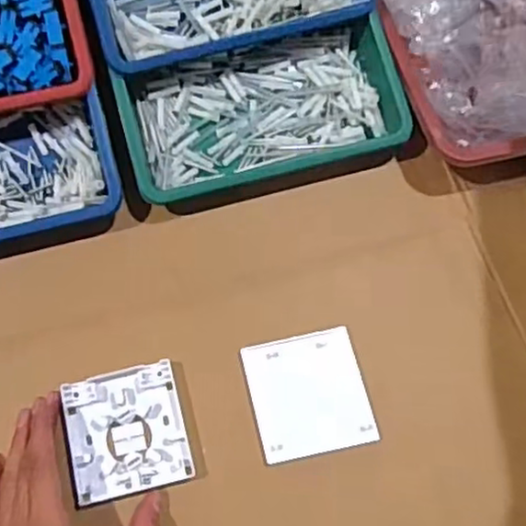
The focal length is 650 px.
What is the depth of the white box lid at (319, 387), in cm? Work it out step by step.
Edge pixels: (296, 335), (323, 454)
True size ≈ 9.4 cm
Apparent size = √((323 − 296)² + (454 − 335)²) = 122 px
Distance = focal length × true size / apparent size = 650 × 9.4 / 122 = 50.1 cm
